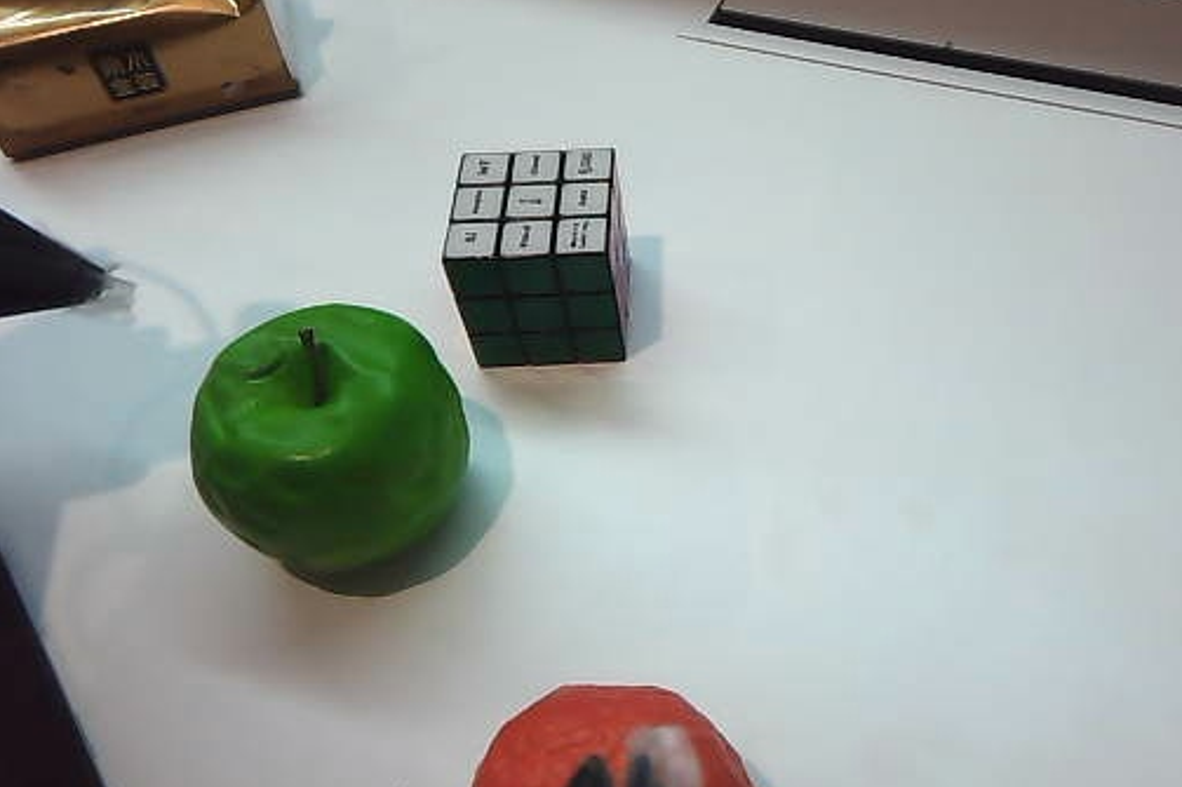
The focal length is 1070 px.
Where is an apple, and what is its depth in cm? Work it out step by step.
Location: (330, 433)
Endpoints: (269, 323), (386, 558)
Apparent span = √((386 - 269)² + (558 - 323)²) = 263 px
Physical span ≈ 7.9 cm
Distance = focal length · physical span / apparent span = 1070 · 7.9 / 263 = 32.1 cm
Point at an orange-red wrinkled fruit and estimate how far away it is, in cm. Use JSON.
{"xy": [581, 722], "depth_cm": 25.0}
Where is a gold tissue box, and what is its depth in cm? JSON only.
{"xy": [116, 41], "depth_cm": 47.4}
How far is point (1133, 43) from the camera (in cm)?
51.7
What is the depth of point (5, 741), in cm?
31.0
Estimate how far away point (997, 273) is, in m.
0.42
